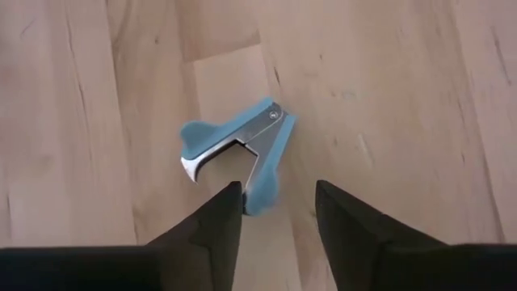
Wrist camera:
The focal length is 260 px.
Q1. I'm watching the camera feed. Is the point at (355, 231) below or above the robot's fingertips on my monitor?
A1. below

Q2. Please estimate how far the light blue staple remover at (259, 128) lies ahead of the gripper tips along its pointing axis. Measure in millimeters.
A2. 23 mm

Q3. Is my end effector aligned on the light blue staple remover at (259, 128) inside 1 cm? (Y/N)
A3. N

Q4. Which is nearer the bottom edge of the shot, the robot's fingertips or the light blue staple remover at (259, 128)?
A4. the robot's fingertips

